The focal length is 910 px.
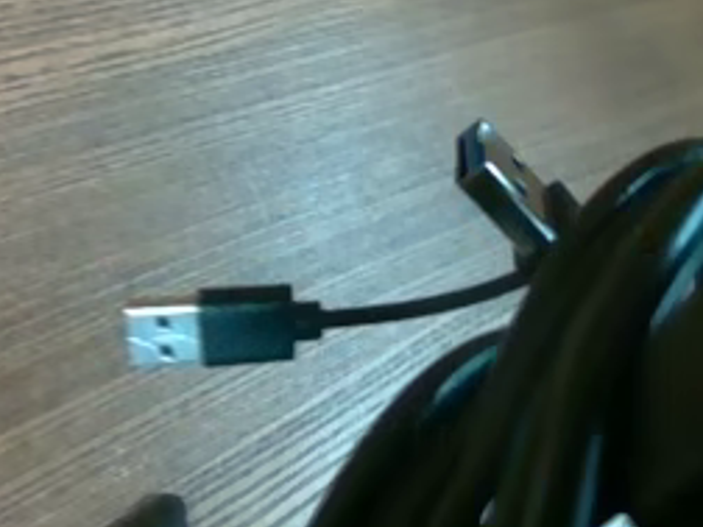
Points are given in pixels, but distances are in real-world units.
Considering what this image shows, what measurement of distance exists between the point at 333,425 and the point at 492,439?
21.3 centimetres

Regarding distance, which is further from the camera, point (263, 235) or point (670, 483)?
point (263, 235)

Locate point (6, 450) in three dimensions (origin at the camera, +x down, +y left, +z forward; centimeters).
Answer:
(4.9, 9.0, 25.1)

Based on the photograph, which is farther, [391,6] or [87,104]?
[391,6]

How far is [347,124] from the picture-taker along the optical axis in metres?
0.319

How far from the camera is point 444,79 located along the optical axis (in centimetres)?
34.7

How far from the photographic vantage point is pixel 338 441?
1.024 feet

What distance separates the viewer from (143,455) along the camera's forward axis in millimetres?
273

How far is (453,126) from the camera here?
0.347 metres

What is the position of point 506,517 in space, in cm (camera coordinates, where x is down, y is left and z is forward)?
(2.7, -1.7, 9.8)

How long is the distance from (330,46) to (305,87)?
0.019m

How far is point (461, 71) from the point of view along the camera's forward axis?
352 mm

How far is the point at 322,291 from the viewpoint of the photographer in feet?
1.018

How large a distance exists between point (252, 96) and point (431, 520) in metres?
0.214

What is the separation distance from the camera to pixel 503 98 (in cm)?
36.5

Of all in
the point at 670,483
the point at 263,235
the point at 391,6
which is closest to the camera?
the point at 670,483

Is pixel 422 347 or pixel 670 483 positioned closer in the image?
pixel 670 483

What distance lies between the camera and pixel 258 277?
0.973 feet

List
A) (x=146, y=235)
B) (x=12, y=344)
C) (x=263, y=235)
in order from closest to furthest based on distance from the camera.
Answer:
(x=12, y=344)
(x=146, y=235)
(x=263, y=235)

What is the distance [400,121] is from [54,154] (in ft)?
0.411

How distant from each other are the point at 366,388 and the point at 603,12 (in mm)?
213

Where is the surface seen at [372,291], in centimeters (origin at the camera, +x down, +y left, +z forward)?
(1.0, -0.8, 32.2)

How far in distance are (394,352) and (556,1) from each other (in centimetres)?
17.5
